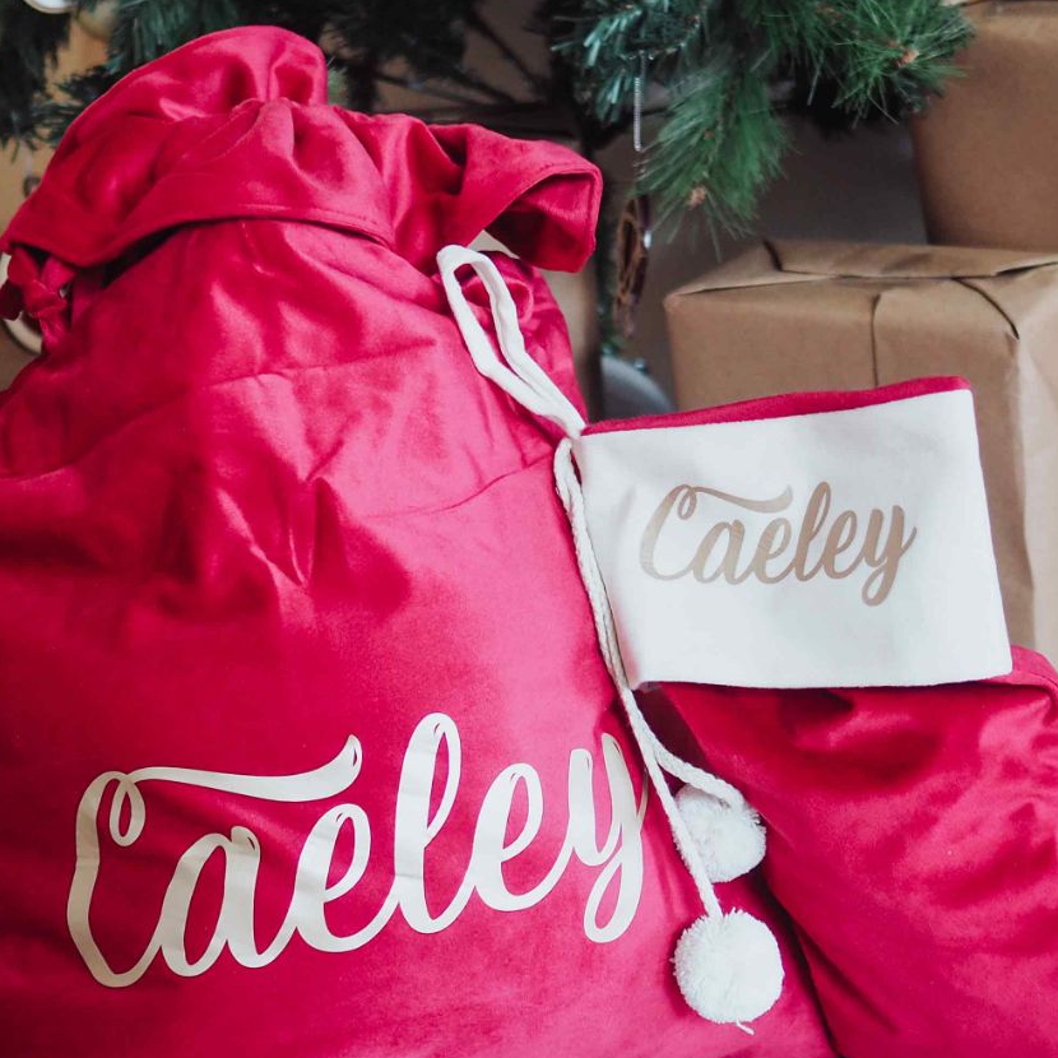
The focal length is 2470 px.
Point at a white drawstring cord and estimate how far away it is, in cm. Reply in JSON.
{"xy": [714, 942], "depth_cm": 114.2}
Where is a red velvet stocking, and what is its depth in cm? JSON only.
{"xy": [1048, 914], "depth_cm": 113.7}
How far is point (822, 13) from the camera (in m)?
1.31
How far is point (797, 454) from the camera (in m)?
1.13
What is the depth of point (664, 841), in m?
1.17
